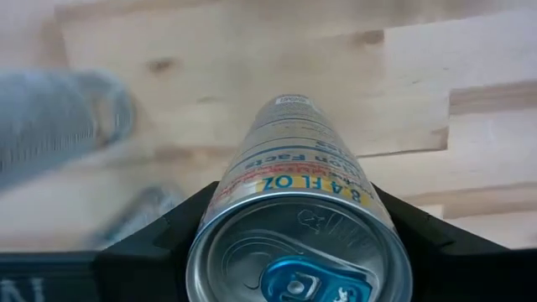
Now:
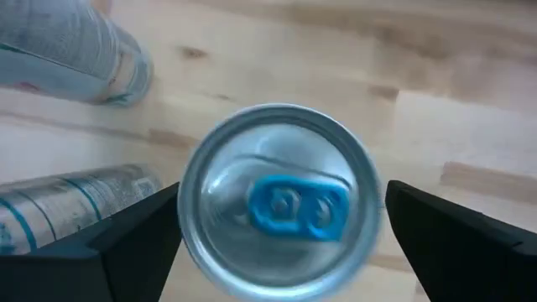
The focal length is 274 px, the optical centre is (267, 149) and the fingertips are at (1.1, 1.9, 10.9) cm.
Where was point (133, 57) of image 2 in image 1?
[107, 96]
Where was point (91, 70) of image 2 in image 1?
[75, 137]
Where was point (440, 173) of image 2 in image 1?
[446, 104]
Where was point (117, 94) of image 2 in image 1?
[110, 136]
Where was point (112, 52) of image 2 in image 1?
[85, 106]
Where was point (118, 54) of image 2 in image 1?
[90, 104]
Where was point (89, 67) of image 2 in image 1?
[71, 137]
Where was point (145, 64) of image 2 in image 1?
[121, 94]
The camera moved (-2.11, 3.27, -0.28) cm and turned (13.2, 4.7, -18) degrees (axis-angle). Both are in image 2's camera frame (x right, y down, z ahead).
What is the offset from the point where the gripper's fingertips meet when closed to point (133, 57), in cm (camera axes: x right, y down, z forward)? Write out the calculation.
In image 1: (107, 96)
Lens distortion: small
Corrected for the turn = (107, 96) rotated by (-13.2, -4.7, 18) degrees = (98, 107)
Parallax in y = 107 - 57 = 50 px
Pixels from centre = 107 - 149 = -42 px
Depth = (focal length × move down - pixels from centre × move ahead) / parallax = (274 × 3.27 - (-42) × (-0.28)) / 50 = (895.98 - 11.76) / 50 = 884.22 / 50 = 17.7 cm
Right of the camera = (x - centre x) × depth / focal length = (133 - 267) × 17.7 / 274 = -8.7 cm
Down from the camera = (y - centre y) × depth / focal length = (57 - 149) × 17.7 / 274 = -5.9 cm
From the fingertips = (right, down, depth) - fingertips = (-8.7, -5.9, 17.7) - (1.1, 1.9, 10.9) = (-9.8, -7.8, 6.8) cm
Between the fingers? no
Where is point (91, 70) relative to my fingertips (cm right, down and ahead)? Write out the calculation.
In image 1: (75, 137)
Lens distortion: small
Corrected for the turn = (75, 137) rotated by (-13.2, -4.7, 18) degrees = (46, 135)
Parallax in y = 135 - 70 = 65 px
Pixels from centre = 135 - 149 = -14 px
Depth = (focal length × move down - pixels from centre × move ahead) / parallax = (274 × 3.27 - (-14) × (-0.28)) / 65 = (895.98 - 3.92) / 65 = 892.06 / 65 = 13.7 cm
Right of the camera = (x - centre x) × depth / focal length = (91 - 267) × 13.7 / 274 = -8.8 cm
Down from the camera = (y - centre y) × depth / focal length = (70 - 149) × 13.7 / 274 = -3.9 cm
From the fingertips = (right, down, depth) - fingertips = (-8.8, -3.9, 13.7) - (1.1, 1.9, 10.9) = (-9.9, -5.8, 2.8) cm
Between the fingers? no
